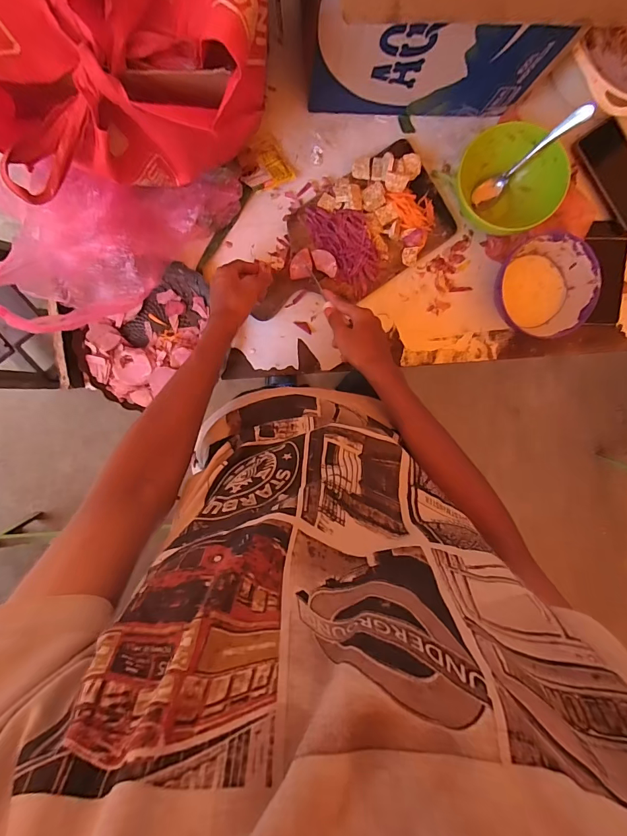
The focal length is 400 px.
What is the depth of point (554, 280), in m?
0.59
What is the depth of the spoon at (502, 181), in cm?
58.8
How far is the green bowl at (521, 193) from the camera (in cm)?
59.8
